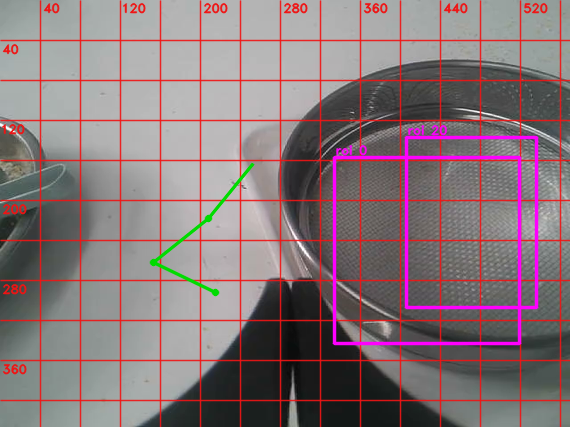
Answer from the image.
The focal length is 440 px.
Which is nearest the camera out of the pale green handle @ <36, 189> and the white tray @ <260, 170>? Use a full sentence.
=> Depth-wise, of the pale green handle @ <36, 189> and the white tray @ <260, 170>, the nearer is the pale green handle.
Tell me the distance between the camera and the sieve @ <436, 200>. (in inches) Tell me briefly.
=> The depth at the sieve @ <436, 200> is 11.6 inches.
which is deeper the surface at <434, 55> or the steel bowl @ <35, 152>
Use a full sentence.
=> Between the steel bowl @ <35, 152> and the surface at <434, 55>, the one that lies farther from the camera is the surface at <434, 55>.
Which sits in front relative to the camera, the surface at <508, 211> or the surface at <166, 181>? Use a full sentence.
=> Between the surface at <166, 181> and the surface at <508, 211>, the nearer to the camera turns out to be the surface at <508, 211>.
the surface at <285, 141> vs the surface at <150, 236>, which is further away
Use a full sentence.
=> Measured from the camera, the farther of the surface at <285, 141> and the surface at <150, 236> is the surface at <285, 141>.
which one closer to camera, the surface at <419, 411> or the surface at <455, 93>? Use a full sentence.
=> When the surface at <419, 411> and the surface at <455, 93> are compared by distance to the camera, the closer is the surface at <419, 411>.
